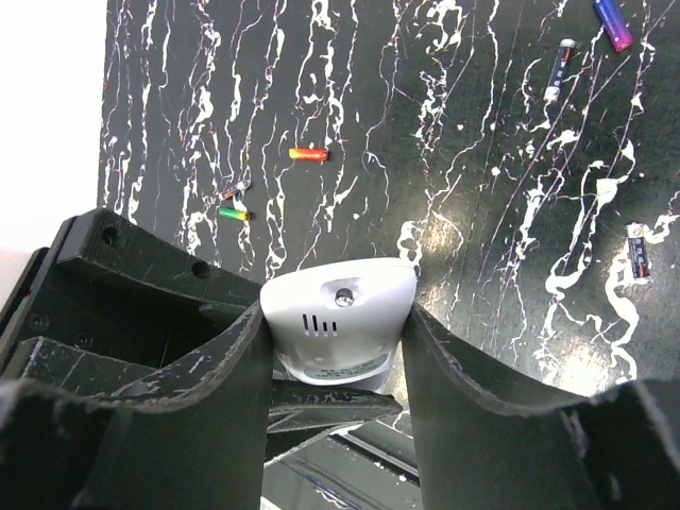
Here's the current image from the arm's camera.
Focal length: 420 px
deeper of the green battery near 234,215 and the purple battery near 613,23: the green battery
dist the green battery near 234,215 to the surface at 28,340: 381 millimeters
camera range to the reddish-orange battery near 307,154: 425 millimeters
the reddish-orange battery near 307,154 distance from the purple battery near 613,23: 269 millimeters
